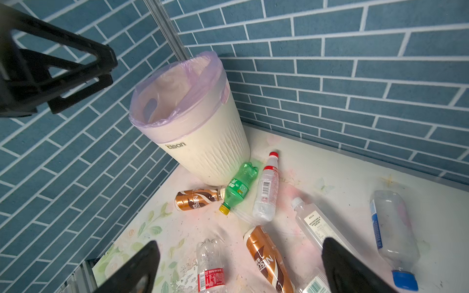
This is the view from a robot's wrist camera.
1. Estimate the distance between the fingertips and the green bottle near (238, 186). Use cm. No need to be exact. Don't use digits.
thirty-nine centimetres
